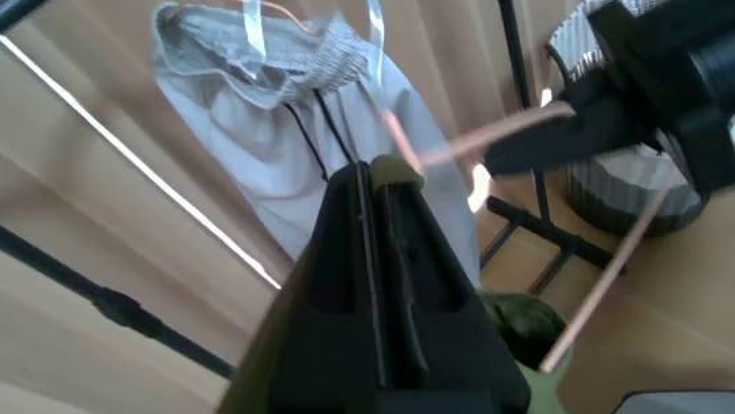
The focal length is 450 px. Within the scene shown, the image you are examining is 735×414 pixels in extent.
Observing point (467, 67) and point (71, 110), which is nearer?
point (71, 110)

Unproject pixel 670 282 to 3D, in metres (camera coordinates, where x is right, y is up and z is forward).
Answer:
(0.678, -0.169, 1.032)

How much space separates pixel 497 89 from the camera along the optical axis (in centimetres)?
111.4

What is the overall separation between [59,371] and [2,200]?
1.026ft

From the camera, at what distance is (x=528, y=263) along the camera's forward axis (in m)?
1.16

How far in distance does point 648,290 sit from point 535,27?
0.68 meters

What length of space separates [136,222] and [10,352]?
0.857 ft

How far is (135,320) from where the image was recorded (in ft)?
1.67

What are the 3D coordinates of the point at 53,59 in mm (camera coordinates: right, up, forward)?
(-374, 177, 494)

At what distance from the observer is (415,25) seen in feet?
2.78

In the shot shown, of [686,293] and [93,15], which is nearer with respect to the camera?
[93,15]

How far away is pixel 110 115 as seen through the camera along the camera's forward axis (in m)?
0.57

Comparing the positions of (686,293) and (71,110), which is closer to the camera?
(71,110)

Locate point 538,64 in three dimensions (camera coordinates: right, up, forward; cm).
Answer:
(45.3, 38.0, 119.6)

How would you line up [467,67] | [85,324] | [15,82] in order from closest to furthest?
[15,82], [85,324], [467,67]

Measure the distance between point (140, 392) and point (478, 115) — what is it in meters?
0.96

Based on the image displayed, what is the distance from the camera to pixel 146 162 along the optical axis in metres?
0.64

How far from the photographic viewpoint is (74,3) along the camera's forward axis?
485 mm

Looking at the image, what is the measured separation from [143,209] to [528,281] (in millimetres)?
910

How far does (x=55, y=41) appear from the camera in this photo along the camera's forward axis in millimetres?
487

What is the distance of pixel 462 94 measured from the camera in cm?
103.4

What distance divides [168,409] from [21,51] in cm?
70.3

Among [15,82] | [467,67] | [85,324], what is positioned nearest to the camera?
[15,82]
